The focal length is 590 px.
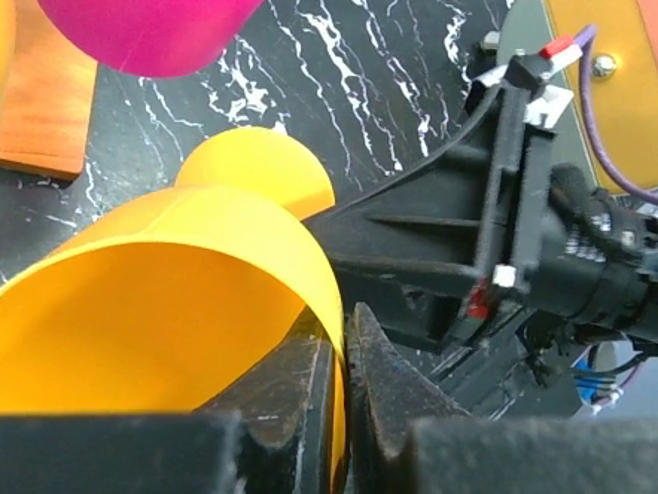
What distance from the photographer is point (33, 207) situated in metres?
0.358

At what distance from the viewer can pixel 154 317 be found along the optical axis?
16.3 cm

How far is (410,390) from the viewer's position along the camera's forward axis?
0.287 feet

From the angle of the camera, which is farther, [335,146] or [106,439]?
[335,146]

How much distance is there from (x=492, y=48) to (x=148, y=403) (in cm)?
56.2

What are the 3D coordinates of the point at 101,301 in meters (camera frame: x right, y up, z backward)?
(-0.059, -0.014, -0.153)

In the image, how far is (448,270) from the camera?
0.215 meters

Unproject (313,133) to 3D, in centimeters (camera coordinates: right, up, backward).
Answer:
(-1.3, 9.4, -48.2)

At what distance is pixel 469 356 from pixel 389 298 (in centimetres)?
28.9

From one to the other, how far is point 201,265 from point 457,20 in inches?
21.06

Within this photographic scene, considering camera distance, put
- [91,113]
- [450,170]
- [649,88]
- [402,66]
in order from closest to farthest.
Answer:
[450,170], [91,113], [649,88], [402,66]

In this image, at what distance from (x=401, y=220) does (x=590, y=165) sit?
0.369 m

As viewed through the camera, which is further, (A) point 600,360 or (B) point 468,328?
(A) point 600,360

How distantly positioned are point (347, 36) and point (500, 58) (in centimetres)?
17.0

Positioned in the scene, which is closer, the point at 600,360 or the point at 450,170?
the point at 450,170

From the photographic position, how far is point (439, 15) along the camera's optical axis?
1.946 ft

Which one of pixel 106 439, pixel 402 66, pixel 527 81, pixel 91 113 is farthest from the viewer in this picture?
pixel 402 66

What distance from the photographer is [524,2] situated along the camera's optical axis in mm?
547

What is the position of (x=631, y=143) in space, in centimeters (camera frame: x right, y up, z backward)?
(26.3, 9.0, -49.3)

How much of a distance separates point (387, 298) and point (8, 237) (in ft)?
0.758

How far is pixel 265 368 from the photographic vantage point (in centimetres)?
9.8

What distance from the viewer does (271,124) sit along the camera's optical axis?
46.1cm

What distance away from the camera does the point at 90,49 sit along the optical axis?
8.20 inches
